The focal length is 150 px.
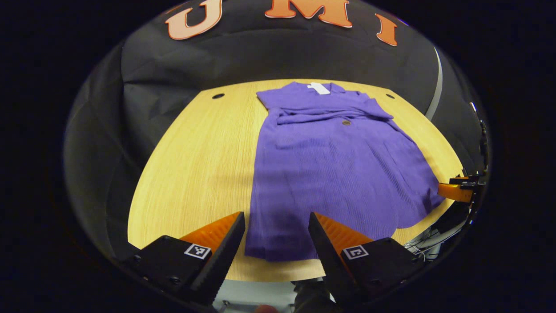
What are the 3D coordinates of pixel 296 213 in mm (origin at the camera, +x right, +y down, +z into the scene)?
(25, 86, 176)

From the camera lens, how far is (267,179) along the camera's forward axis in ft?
0.719

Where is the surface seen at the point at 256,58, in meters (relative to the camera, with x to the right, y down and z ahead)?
(-0.090, -0.493, 0.481)

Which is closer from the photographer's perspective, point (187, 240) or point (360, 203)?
point (187, 240)

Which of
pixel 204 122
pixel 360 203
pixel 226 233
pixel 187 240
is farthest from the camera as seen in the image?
pixel 204 122

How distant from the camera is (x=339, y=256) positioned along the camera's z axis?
2.34 inches

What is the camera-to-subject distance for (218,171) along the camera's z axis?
244mm

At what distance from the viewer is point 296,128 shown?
0.305 m

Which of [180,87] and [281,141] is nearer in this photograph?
[281,141]

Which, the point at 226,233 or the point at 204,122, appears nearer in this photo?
the point at 226,233

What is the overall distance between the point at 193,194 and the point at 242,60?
625 millimetres

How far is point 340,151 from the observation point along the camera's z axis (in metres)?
0.252

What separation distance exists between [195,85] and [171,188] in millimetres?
620

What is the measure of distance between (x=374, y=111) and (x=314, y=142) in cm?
24.9

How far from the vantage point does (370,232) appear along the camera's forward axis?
0.138 meters

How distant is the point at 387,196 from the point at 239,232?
0.741ft

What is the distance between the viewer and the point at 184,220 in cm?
17.5

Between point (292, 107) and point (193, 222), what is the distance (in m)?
0.364

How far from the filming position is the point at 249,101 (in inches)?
16.77

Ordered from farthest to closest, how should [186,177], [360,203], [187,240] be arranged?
[186,177]
[360,203]
[187,240]

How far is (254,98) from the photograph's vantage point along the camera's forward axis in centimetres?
44.0

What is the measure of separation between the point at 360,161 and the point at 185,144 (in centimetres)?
40.0

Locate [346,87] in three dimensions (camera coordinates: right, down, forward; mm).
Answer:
(309, -350, 516)
